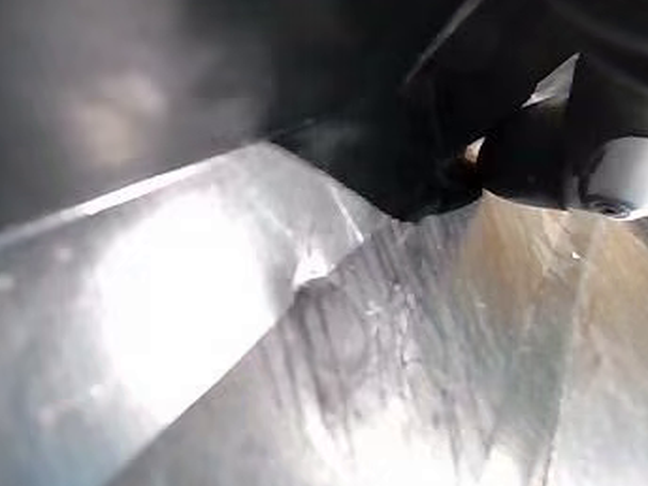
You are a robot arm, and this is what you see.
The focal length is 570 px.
Is pixel (409,294) nearer the camera than pixel (106,456), or is it the reverse?
Pixel (106,456)
Please compare pixel (398,38) and pixel (89,112) and say which is nearer to the camera.
Pixel (89,112)
how far pixel (106,456) from pixel (398,38)
Answer in cm. A rough figure will do.
About 7 cm
What's the range from the camera to pixel (208,106) (cm)? A rough figure will do.
About 7 cm
Depth of pixel (341,469) from the viewer (cm)? A rough figure will do.
About 8 cm
